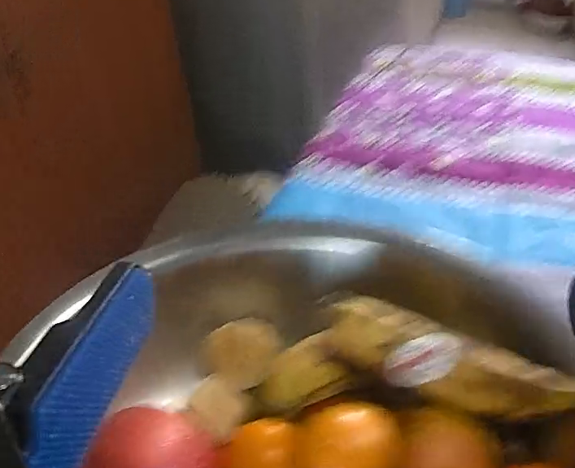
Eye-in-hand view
Can you tell how far the point at (572, 367) is from the camera? Reply in plain English.
Answer: About 18.5 centimetres from the camera.
What is the distance between the camera and the point at (529, 202)? Reply in plain English.
Answer: Maybe 37.4 centimetres.
Depth check: is the point at (54, 14) in front of the point at (485, 361) from the camera's point of view? Answer yes or no.
Answer: No
In terms of depth, which comes first from the camera: the point at (568, 404) or the point at (446, 413)? Reply in plain English.
Answer: Closer: the point at (568, 404)
depth of the point at (490, 131)
Reply in plain English.
Answer: Somewhere near 45.7 centimetres.
